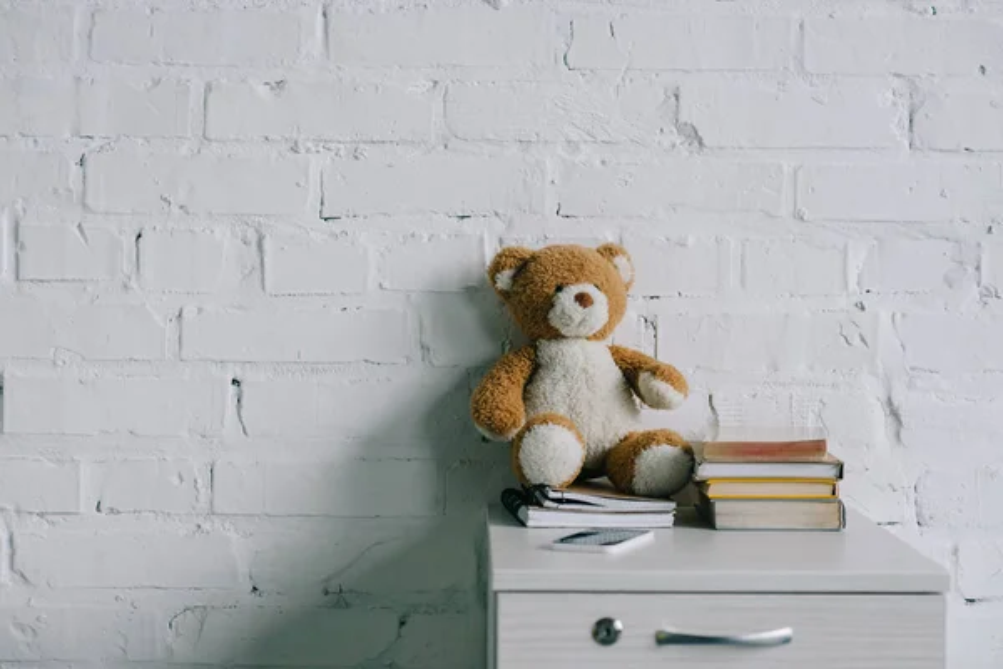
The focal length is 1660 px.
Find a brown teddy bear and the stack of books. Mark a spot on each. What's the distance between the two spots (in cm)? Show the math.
Brown teddy bear: pixel (579, 375), depth ≈ 179.3 cm
Stack of books: pixel (587, 507), depth ≈ 168.9 cm
Difference across the image ≈ 13.2 cm
Depth difference = 179.3 − 168.9 = 10.4 cm
Straight-line distance = √(difference across the image² + depth difference²) = √(13.2² + 10.4²) = 16.8 cm
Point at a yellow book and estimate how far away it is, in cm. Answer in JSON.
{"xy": [769, 489], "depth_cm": 169.2}
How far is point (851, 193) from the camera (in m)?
1.87
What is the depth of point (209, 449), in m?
1.87
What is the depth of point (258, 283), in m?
1.87
